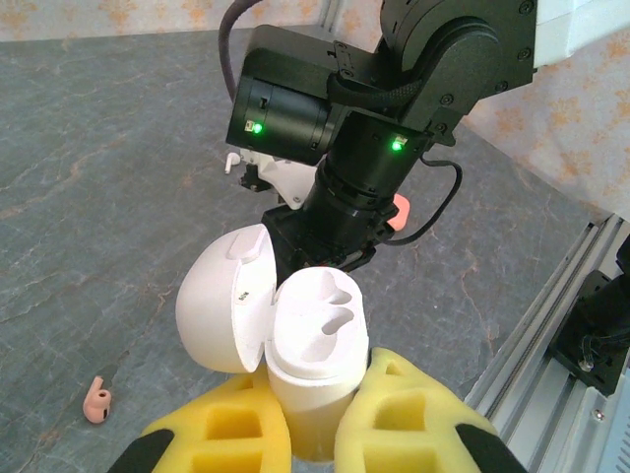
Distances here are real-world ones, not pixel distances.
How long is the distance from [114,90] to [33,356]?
1.225ft

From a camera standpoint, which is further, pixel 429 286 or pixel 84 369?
pixel 429 286

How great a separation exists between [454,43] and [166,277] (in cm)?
29.2

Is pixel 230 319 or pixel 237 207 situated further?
pixel 237 207

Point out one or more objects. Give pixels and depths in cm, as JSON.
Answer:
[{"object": "open white case", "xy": [315, 330], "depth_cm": 7.9}, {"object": "pink earbud", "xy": [95, 399], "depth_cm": 25.7}, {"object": "desk", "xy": [89, 197], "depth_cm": 38.5}]

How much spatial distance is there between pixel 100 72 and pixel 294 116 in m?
0.454

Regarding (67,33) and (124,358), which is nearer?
(124,358)

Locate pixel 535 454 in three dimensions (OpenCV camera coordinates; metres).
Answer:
(0.198, 0.191, 0.337)

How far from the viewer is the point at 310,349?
0.075 m

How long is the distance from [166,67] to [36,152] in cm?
26.0

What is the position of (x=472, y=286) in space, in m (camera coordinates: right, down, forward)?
(0.191, 0.058, 0.456)

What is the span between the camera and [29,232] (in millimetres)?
342

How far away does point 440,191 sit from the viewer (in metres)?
0.570

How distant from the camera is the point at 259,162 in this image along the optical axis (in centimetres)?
33.0

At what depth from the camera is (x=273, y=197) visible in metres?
0.461

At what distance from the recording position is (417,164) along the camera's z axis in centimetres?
60.4

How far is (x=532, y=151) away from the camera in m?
0.735

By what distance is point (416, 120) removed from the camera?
0.201 meters
